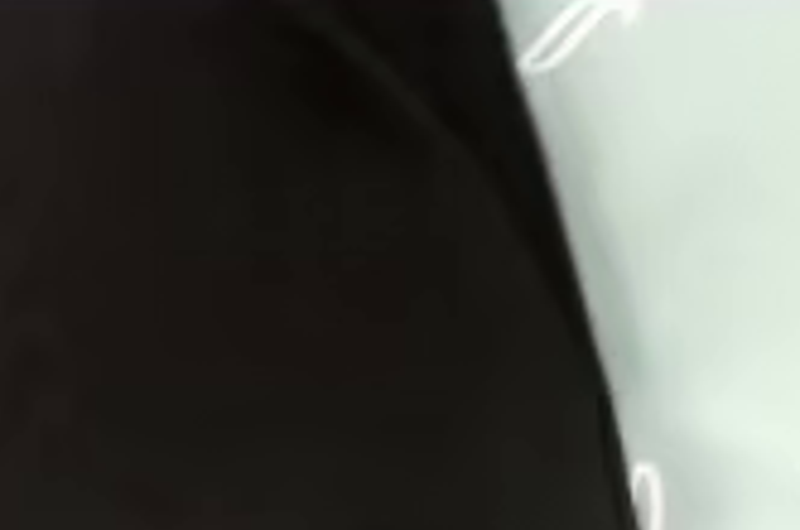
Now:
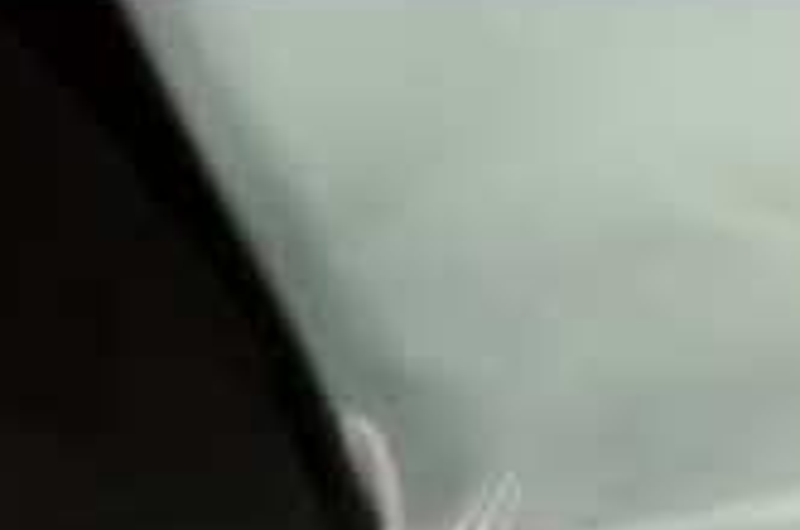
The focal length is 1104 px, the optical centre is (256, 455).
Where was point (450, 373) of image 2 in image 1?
[702, 424]
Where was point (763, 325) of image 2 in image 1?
out of view
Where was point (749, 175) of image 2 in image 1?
out of view
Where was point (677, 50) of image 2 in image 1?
out of view
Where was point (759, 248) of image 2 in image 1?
out of view
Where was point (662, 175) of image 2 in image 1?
out of view
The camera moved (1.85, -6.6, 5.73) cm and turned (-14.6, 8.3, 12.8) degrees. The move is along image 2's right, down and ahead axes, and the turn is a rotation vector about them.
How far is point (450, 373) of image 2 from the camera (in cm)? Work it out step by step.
Match in image 1: (702, 424)
Lens distortion: small
Without the rotation = (702, 424) rotated by (14.6, -8.3, -12.8) degrees = (494, 61)
Disparity in y = 61 − 373 = -312 px
Pixels from centre = 61 − 455 = -394 px
Depth = (focal length × move down − pixels from centre × move ahead) / disparity = (1104 × (-6.6) − (-394) × 5.73) / (-312) = (-7286.4 − (-2257.62)) / (-312) = -5028.78 / (-312) = 16.1 cm
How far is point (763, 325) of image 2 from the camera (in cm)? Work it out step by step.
Match in image 1: out of view, so can't triangulate
Depth ≈ 13.9 cm
